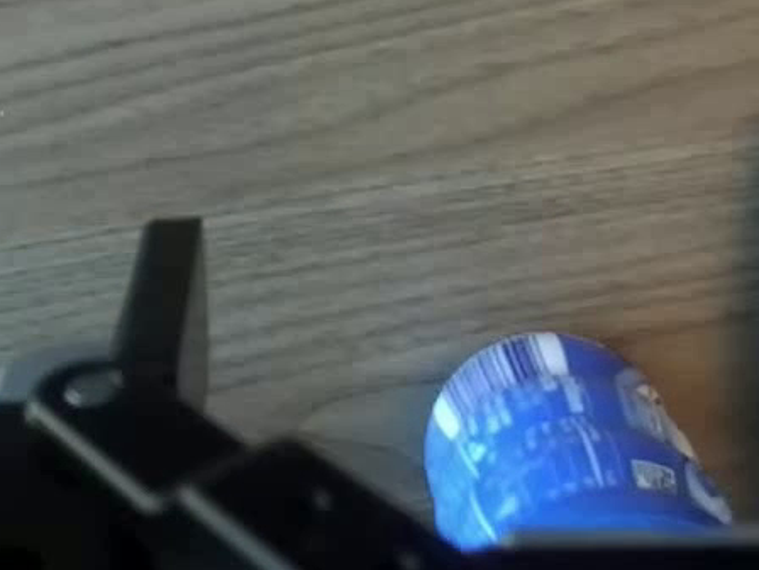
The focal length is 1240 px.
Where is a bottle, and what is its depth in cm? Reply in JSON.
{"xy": [558, 435], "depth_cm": 23.8}
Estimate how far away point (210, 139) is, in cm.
28.1
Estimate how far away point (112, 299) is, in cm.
29.0
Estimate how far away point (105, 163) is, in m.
0.282
